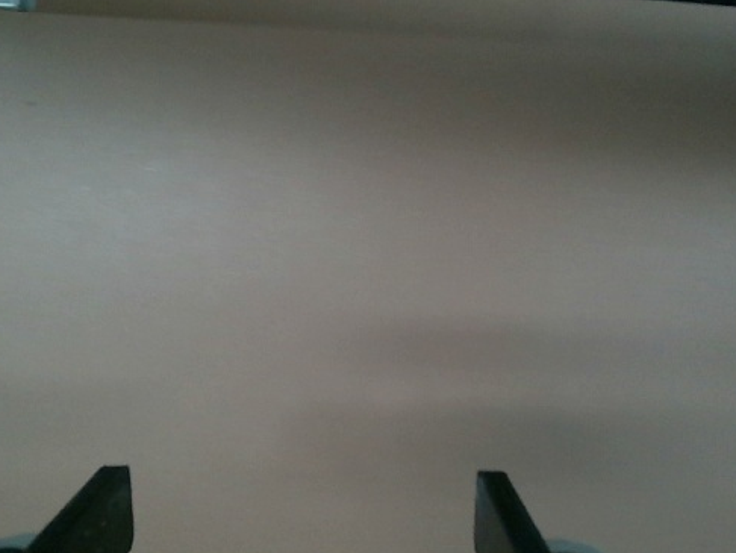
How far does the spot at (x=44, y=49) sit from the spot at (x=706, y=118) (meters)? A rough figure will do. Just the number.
0.48

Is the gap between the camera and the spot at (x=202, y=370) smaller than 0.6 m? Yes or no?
Yes.

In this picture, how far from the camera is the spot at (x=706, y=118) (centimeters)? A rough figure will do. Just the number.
43

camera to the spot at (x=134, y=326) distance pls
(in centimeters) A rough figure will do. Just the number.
42

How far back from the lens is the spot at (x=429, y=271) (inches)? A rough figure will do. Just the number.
17

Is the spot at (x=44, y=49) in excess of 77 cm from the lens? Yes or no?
No.

